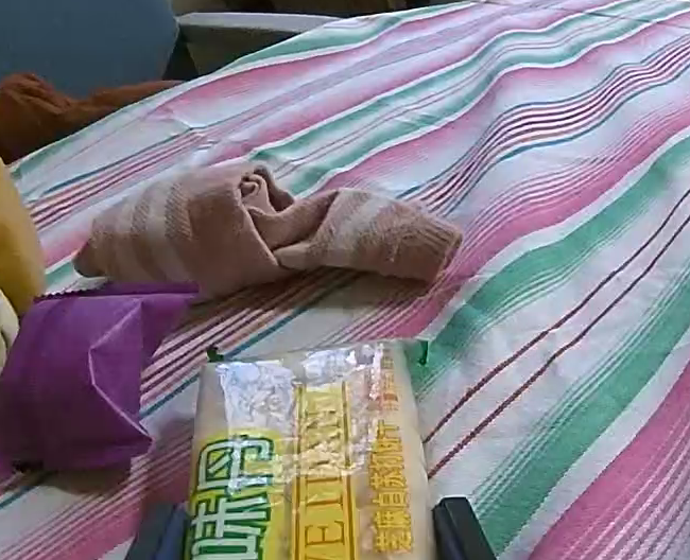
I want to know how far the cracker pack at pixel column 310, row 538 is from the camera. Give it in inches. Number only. 4.2
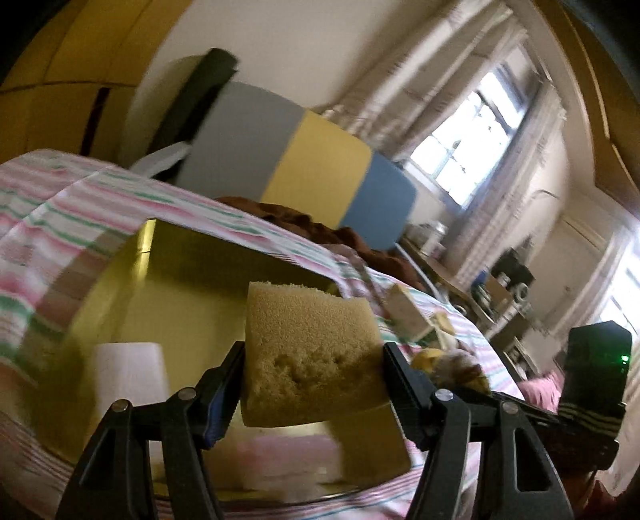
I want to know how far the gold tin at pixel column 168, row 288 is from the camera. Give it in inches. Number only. 9.5
